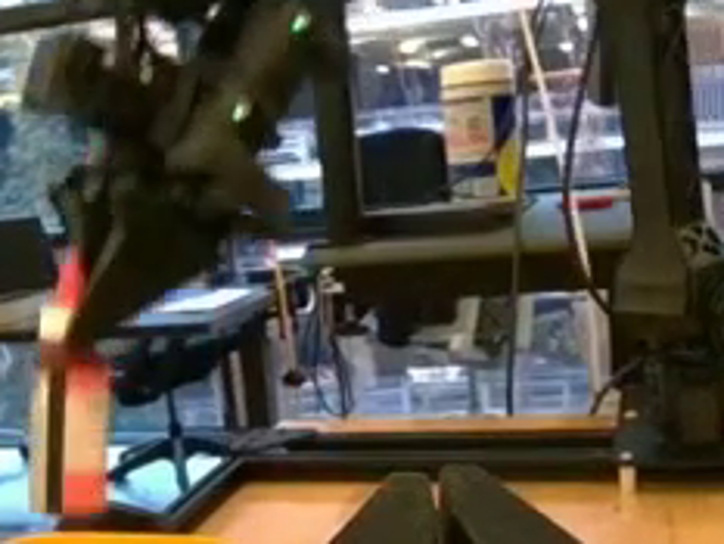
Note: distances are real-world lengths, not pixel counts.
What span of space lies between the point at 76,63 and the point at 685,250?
44.2cm

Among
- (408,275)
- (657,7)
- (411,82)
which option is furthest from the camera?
(411,82)

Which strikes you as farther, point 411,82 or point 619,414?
point 411,82

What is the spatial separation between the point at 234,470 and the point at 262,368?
5.960 feet

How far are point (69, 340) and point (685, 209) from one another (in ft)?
1.47

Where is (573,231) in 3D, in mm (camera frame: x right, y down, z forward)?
(217, -40, 1045)

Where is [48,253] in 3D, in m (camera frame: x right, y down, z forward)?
(-0.765, -0.043, 2.440)

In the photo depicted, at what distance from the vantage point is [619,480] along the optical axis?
0.73m

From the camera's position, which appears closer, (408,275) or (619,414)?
(619,414)

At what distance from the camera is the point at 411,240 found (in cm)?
116.7

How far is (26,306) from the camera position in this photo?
2250 mm

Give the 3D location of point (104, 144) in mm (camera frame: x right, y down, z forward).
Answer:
(-126, -61, 493)

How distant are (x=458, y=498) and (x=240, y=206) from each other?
0.36 m

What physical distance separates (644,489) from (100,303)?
44.1cm

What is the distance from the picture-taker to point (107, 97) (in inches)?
17.89

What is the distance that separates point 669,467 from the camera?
72.3 centimetres

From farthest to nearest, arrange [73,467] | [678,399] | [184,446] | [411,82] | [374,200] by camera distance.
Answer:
1. [184,446]
2. [411,82]
3. [374,200]
4. [678,399]
5. [73,467]

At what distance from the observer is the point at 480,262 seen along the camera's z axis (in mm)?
1120

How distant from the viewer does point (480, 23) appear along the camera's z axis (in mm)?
3057

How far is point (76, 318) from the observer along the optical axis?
0.46 meters

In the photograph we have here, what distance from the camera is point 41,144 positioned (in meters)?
3.60

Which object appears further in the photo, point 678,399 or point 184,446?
point 184,446

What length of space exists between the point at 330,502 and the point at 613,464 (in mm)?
212
